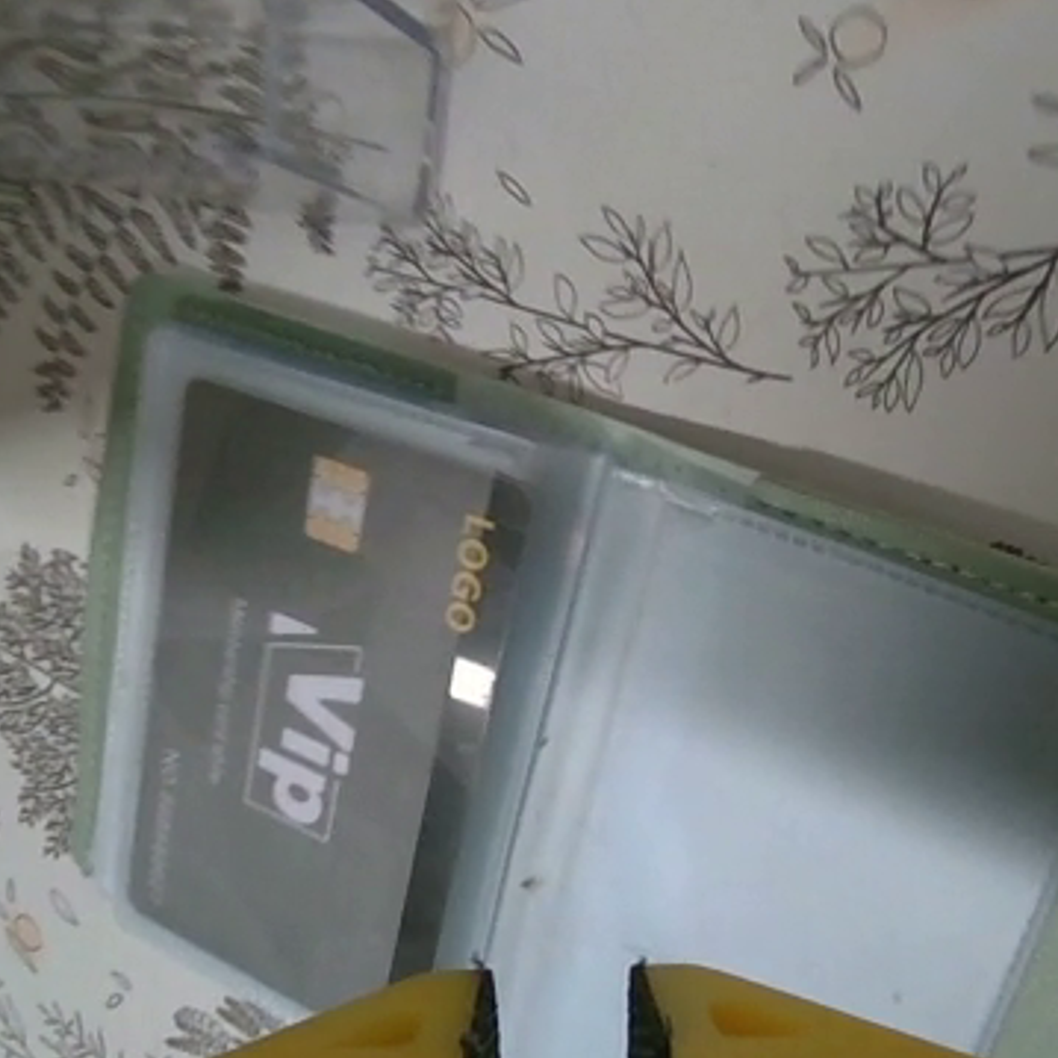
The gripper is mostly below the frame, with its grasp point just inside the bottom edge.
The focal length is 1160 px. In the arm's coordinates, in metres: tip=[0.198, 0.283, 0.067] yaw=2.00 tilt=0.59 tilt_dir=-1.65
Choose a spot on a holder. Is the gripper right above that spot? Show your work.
Holder: pixel (42, 22)
Spot straight below the gripper: (772, 821)
Error right in the picture ≈ -0.118 m
Error up in the picture ≈ 0.109 m
Picture right, in the arm's axes = (cos(yaw), sin(yaw)) = (cos(2.00), sin(2.00)) = (-0.416, 0.909)
Picture up, in the arm's axes = (-sin(yaw), cos(yaw)) = (-0.909, -0.416)
Move = error right × picture right + error up × picture up = -0.118 × (-0.416, 0.909) + 0.109 × (-0.909, -0.416) = (-0.050, -0.153) m
Goal = tip + move = (0.198, 0.283) + (-0.050, -0.153) = (0.148, 0.130) m
Distance to move = √((-0.050)² + (-0.153)²) = 0.161 m
Lined up (within 0.02 m)? 0.161 ≥ 0.02, so no
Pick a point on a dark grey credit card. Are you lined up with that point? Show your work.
Dark grey credit card: pixel (322, 714)
Spot straight below the gripper: (772, 821)
Error right in the picture ≈ -0.066 m
Error up in the picture ≈ 0.006 m
Picture right, in the arm's axes = (cos(yaw), sin(yaw)) = (cos(2.00), sin(2.00)) = (-0.416, 0.909)
Picture up, in the arm's axes = (-sin(yaw), cos(yaw)) = (-0.909, -0.416)
Move = error right × picture right + error up × picture up = -0.066 × (-0.416, 0.909) + 0.006 × (-0.909, -0.416) = (0.022, -0.062) m
Goal = tip + move = (0.198, 0.283) + (0.022, -0.062) = (0.220, 0.221) m
Distance to move = √(0.022² + (-0.062)²) = 0.066 m
Lined up (within 0.02 m)? 0.066 ≥ 0.02, so no
